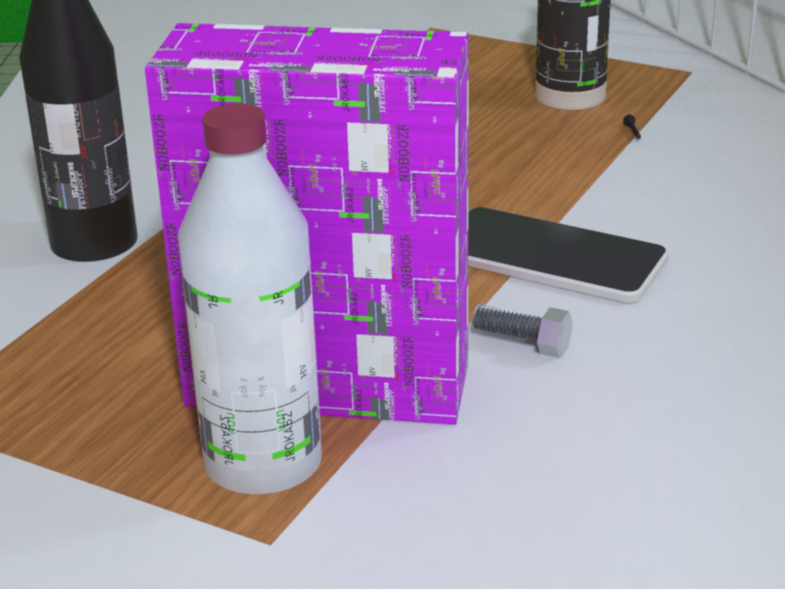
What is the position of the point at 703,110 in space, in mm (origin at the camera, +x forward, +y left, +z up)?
(1207, -246, 145)

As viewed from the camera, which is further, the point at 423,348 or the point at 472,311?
the point at 472,311

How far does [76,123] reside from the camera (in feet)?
3.193

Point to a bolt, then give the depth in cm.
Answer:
(630,123), 117.5 cm

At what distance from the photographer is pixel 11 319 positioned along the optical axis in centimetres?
96.5

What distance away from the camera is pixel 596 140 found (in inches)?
45.89

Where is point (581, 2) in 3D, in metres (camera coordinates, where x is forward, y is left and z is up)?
(1.168, -0.145, 0.224)

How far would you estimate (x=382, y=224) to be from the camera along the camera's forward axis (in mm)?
796

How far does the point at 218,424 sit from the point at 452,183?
0.174m

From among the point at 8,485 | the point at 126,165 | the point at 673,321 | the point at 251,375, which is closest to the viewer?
the point at 251,375

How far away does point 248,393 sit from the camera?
0.775m

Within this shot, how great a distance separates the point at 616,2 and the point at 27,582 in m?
0.855

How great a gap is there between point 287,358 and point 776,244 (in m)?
0.405

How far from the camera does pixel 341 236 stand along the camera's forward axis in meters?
0.803

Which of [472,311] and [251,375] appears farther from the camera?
[472,311]

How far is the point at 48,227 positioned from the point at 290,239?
337mm

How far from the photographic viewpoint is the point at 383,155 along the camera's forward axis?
775 mm

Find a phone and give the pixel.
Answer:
[562,255]

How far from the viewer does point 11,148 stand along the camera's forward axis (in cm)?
118.0
